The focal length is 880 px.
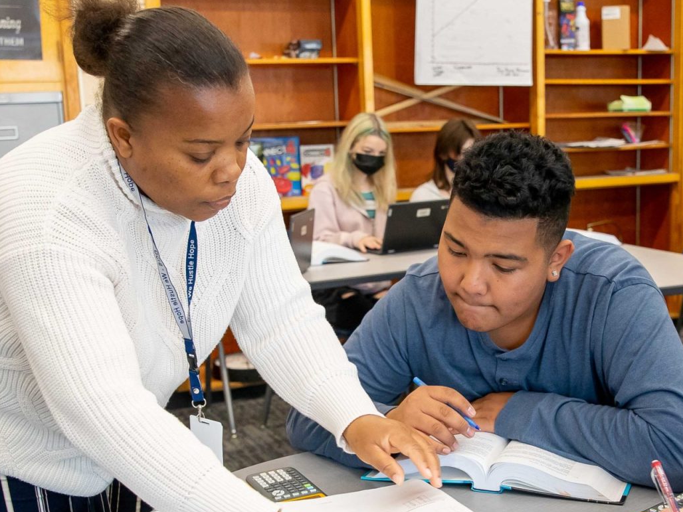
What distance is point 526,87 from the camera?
204 inches

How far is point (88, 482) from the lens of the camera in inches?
51.1

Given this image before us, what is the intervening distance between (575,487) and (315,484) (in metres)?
0.37

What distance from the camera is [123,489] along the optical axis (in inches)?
58.2

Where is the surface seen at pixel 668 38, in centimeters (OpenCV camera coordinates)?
(208, -139, 540)

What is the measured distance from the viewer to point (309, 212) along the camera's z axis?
3.18 metres

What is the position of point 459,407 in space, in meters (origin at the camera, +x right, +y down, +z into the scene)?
(0.17, 0.22, 1.27)

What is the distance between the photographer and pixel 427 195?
161 inches

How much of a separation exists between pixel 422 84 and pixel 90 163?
4.02 m

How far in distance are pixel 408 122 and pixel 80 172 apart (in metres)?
4.12

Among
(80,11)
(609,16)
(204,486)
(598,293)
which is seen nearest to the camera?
(204,486)

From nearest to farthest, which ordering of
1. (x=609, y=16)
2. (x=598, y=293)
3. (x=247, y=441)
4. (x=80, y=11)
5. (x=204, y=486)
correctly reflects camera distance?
1. (x=204, y=486)
2. (x=80, y=11)
3. (x=598, y=293)
4. (x=247, y=441)
5. (x=609, y=16)

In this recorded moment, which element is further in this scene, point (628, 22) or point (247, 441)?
point (628, 22)

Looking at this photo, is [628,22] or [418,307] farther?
[628,22]

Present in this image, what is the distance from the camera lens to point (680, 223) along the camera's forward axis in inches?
217

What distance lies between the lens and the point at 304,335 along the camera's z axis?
131 cm

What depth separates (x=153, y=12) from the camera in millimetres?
1085

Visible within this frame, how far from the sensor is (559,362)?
1375 mm

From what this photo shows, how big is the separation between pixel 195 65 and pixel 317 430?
612 mm

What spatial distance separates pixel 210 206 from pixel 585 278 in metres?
0.61

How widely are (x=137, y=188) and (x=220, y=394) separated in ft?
10.7

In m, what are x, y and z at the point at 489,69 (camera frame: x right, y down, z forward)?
(0.84, -1.06, 4.93)

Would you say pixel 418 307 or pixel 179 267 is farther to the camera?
pixel 418 307
